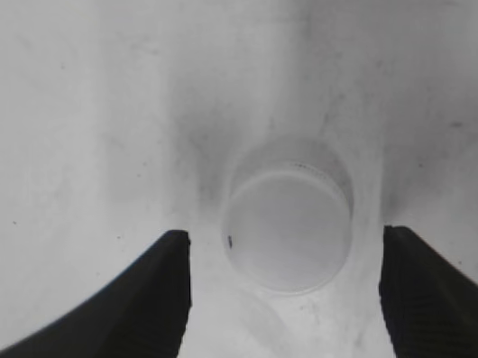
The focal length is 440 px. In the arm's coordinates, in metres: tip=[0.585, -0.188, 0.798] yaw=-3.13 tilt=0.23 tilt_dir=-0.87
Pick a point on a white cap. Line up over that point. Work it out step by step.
White cap: at (286, 231)
Spot straight below the gripper: (294, 234)
Gap right in the image ≈ -0.003 m
Gap up in the image ≈ 0.001 m
Image right, in the arm's axes = (cos(yaw), sin(yaw)) = (cos(-3.13), sin(-3.13)) = (-1.000, -0.012)
Image up, in the arm's axes = (-sin(yaw), cos(yaw)) = (0.012, -1.000)
Move = gap right × image right + gap up × image up = -0.003 × (-1.000, -0.012) + 0.001 × (0.012, -1.000) = (0.003, -0.001) m
New position = tip + move = (0.585, -0.188) + (0.003, -0.001) = (0.588, -0.189) m
Distance to move = √(0.003² + (-0.001)²) = 0.003 m
Already lined up (within 0.02 m)? 0.003 < 0.02, so yes
